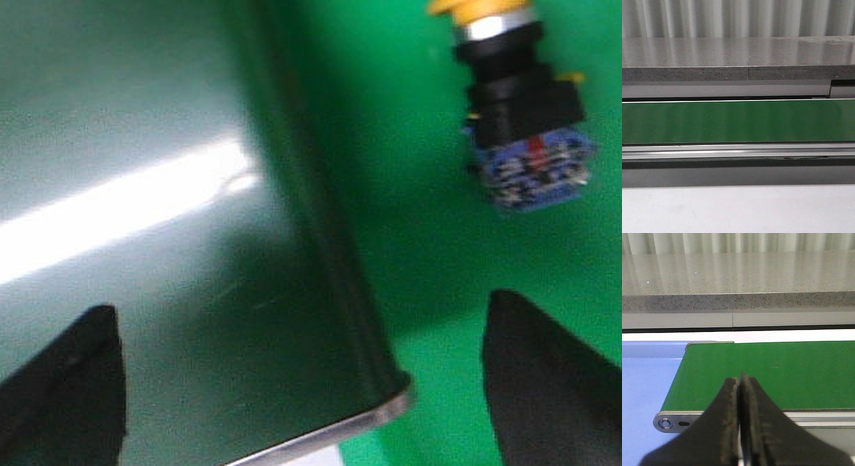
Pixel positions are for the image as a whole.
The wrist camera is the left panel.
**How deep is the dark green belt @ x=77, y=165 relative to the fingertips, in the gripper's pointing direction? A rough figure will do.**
8 centimeters.

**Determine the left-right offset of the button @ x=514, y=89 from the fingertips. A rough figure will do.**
Right by 7 centimeters.

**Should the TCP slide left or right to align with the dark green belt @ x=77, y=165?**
Left.

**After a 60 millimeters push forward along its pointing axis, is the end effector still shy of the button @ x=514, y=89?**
Yes.

